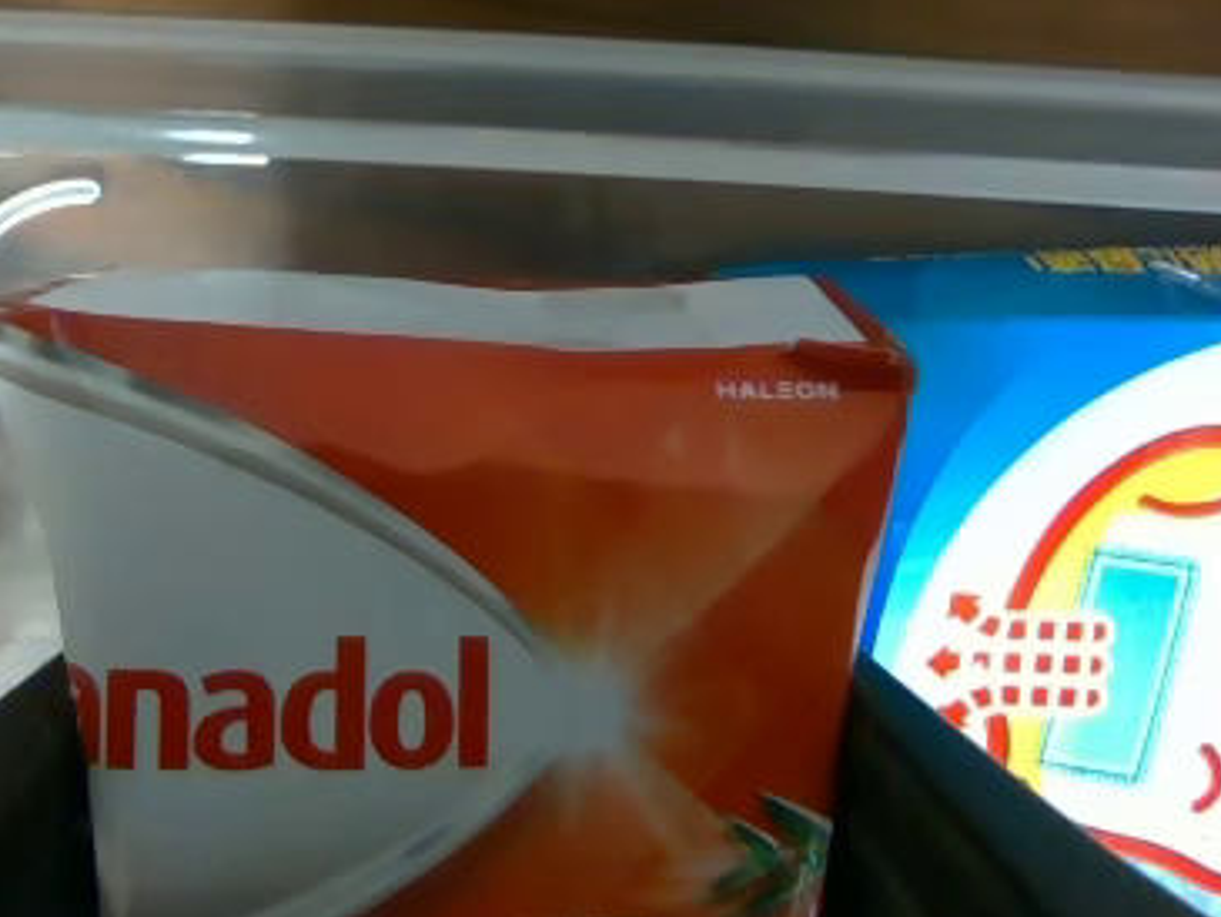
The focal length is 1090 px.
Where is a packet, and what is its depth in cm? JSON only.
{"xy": [459, 523], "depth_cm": 7.3}
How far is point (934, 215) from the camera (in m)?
0.149
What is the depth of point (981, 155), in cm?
14.8
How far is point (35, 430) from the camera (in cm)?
7.3
